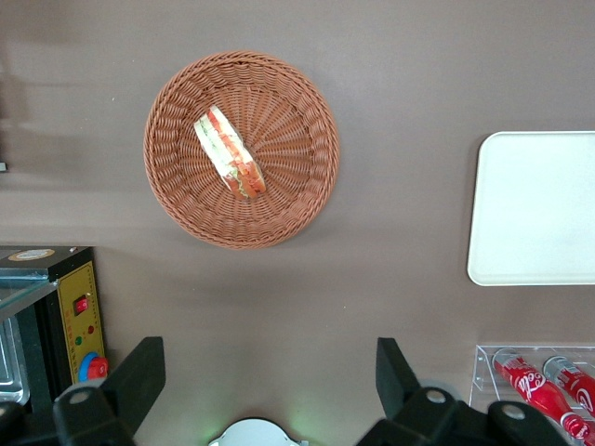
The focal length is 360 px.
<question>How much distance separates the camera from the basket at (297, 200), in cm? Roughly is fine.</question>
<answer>59 centimeters</answer>
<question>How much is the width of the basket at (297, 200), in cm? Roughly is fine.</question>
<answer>29 centimeters</answer>
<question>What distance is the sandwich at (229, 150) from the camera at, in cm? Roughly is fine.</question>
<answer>49 centimeters</answer>
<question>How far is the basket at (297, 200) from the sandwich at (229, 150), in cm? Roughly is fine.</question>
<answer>15 centimeters</answer>
